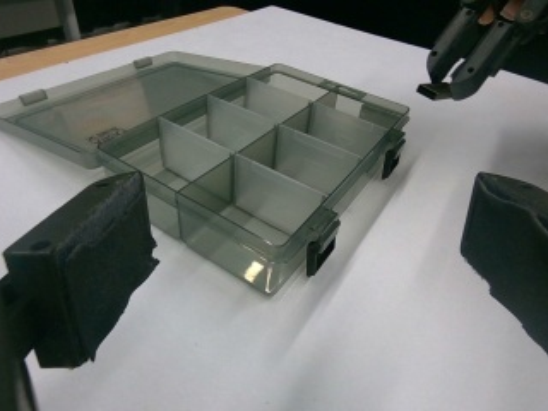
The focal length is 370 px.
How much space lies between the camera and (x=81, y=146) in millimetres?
281

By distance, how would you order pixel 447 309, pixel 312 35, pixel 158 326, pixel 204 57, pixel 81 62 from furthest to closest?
pixel 312 35
pixel 204 57
pixel 81 62
pixel 447 309
pixel 158 326

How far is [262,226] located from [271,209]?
14 mm

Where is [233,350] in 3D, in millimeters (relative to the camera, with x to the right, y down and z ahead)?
(-19, 67, 172)

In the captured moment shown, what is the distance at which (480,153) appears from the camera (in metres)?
0.34

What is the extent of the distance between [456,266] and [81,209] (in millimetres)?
218

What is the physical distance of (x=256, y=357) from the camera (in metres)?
0.17

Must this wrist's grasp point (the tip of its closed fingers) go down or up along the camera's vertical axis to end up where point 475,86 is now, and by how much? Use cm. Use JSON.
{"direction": "up", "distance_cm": 7.2}

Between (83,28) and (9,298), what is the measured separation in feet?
6.02

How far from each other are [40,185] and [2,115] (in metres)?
0.11

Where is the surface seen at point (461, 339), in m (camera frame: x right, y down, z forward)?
(0.096, 0.069, 0.187)

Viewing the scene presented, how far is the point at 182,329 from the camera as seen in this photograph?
0.18 m

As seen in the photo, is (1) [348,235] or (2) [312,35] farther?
(2) [312,35]

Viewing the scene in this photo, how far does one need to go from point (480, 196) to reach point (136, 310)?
0.528 ft

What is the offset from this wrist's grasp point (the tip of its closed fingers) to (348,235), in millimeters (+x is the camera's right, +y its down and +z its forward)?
(36, 13, 127)

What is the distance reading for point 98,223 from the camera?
7.4 cm

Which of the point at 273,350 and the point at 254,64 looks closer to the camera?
the point at 273,350

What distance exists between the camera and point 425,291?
0.21 metres

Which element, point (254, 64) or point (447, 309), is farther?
point (254, 64)

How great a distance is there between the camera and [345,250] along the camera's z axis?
8.98 inches

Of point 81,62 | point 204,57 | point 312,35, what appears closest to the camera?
point 81,62

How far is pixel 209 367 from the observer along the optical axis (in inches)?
6.50

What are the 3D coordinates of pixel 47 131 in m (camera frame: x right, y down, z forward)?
(-0.179, -0.059, 0.293)

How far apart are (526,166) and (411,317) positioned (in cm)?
22.8

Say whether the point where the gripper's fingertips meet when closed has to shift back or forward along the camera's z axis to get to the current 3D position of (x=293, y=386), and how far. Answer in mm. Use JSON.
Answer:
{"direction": "forward", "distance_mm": 49}

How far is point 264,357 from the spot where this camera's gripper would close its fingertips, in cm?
8.8

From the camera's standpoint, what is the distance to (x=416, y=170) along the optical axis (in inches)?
12.14
